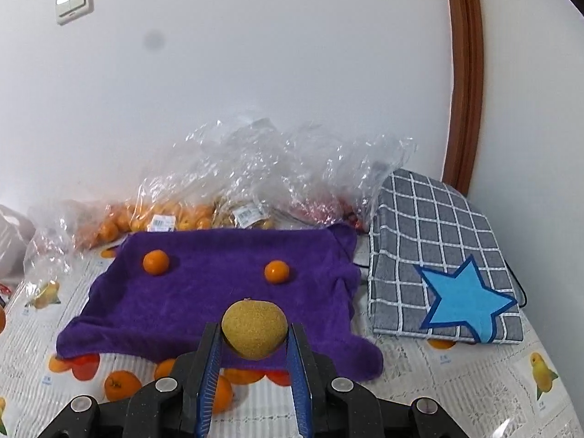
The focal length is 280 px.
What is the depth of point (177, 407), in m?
0.069
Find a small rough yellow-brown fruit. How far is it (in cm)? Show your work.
Pixel: (254, 335)
Endpoints: (249, 360), (258, 300)
Apparent span = √((258 - 249)² + (360 - 300)²) = 61 px
Actual span ≈ 2.5 cm
Depth = focal length · actual span / apparent span = 280 · 2.5 / 61 = 11.5 cm
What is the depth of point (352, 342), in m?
0.262
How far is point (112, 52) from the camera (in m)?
0.395
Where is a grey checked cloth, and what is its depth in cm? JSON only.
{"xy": [433, 241], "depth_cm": 37.8}
